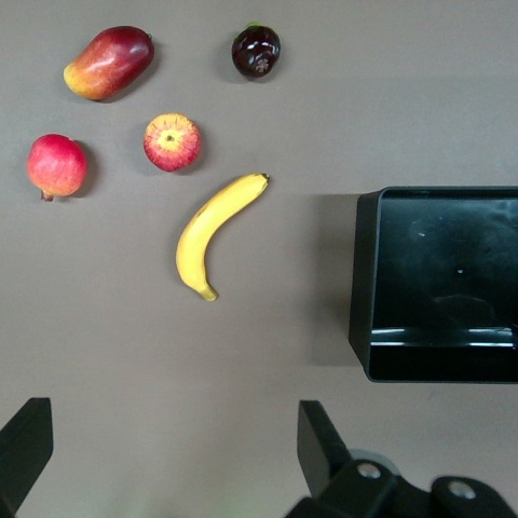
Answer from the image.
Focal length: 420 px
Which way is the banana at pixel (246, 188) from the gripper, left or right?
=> right
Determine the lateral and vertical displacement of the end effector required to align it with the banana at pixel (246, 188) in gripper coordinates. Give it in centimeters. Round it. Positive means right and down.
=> 7, -13
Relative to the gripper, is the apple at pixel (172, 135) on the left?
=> yep
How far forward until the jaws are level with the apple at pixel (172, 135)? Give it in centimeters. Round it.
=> 37
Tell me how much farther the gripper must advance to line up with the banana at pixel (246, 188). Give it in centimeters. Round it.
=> 40
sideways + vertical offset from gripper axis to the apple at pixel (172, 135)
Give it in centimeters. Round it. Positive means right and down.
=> -3, -19
